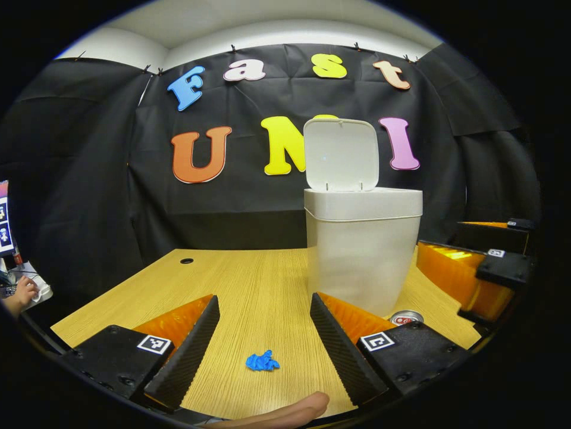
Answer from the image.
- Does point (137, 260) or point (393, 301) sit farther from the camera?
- Point (137, 260).
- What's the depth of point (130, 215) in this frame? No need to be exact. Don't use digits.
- Twenty-seven inches.
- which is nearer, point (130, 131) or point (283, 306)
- Point (283, 306).
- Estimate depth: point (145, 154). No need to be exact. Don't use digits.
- Twenty-six inches.
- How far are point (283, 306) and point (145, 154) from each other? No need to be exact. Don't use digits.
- Thirty-five inches.
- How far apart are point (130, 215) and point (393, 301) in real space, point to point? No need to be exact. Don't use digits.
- Forty-one inches.
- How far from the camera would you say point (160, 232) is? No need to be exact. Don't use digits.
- Twenty-eight inches.
